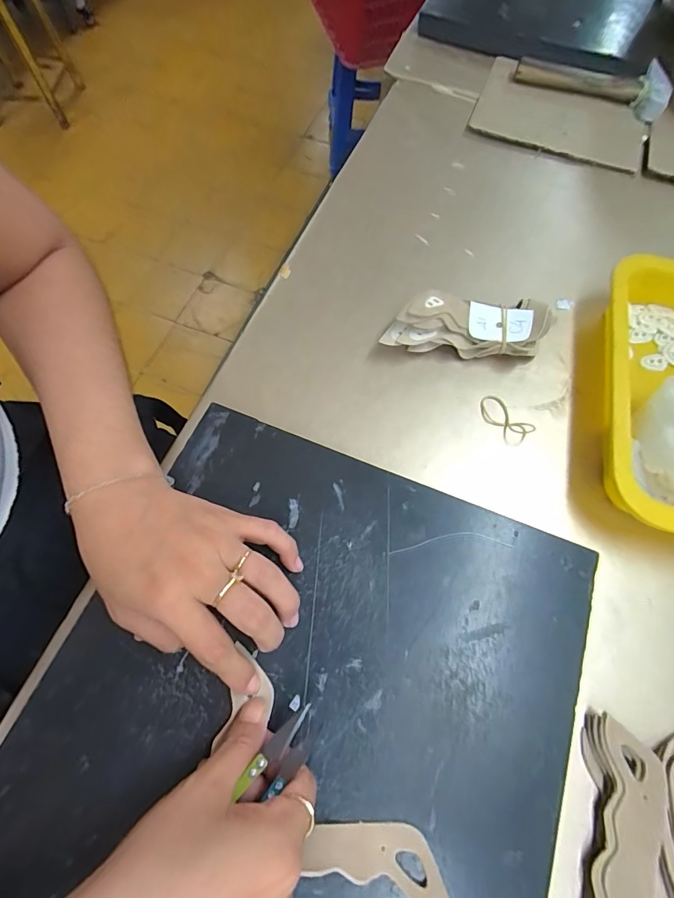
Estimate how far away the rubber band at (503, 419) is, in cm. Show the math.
Endpoints: (479, 401), (526, 438)
True span ~ 5.0 cm
Apparent span = sqrt((526 - 479)**2 + (438 - 401)**2) = 60 px
Focal length ~ 420 px
Distance from the camera = focal length * true span / apparent span = 420 * 5.0 / 60 = 35.0 cm
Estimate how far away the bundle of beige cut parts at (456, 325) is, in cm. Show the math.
Endpoints: (392, 320), (545, 335)
True span ~ 13.6 cm
Apparent span = sqrt((545 - 392)**2 + (335 - 320)**2) = 154 px
Distance from the camera = focal length * true span / apparent span = 420 * 13.6 / 154 = 37.1 cm
